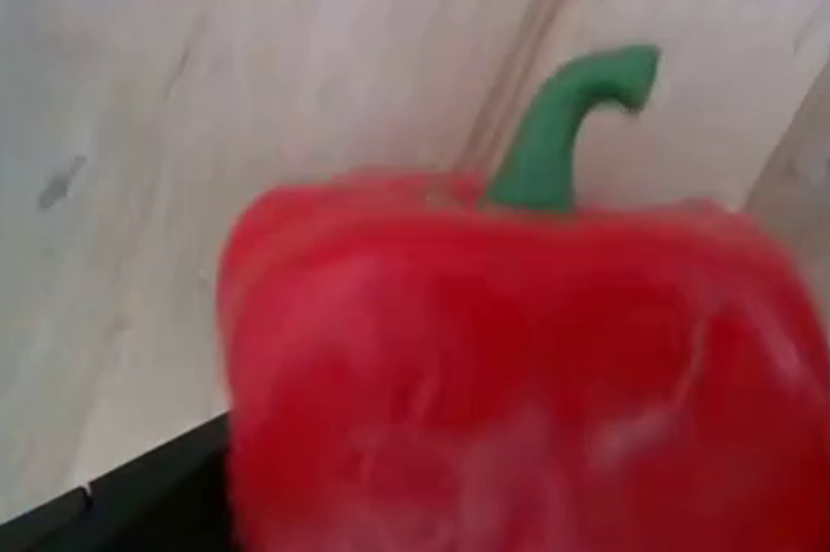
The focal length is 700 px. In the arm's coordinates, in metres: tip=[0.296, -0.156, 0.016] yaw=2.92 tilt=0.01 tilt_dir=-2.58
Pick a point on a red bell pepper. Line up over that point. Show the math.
Red bell pepper: at (538, 399)
Where the gripper would land: (520, 419)
Error right in the picture ≈ -0.002 m
Error up in the picture ≈ 0.022 m
Picture right, in the arm's axes = (cos(yaw), sin(yaw)) = (cos(2.92), sin(2.92)) = (-0.976, 0.220)
Picture up, in the arm's axes = (-sin(yaw), cos(yaw)) = (-0.220, -0.976)
Move = error right · picture right + error up · picture up = -0.002 · (-0.976, 0.220) + 0.022 · (-0.220, -0.976) = (-0.003, -0.022) m
New position = tip + move = (0.296, -0.156) + (-0.003, -0.022) = (0.293, -0.178) m
Distance to move = √((-0.003)² + (-0.022)²) = 0.022 m
Lined up before the move (within 0.02 m)? 0.022 ≥ 0.02, so no
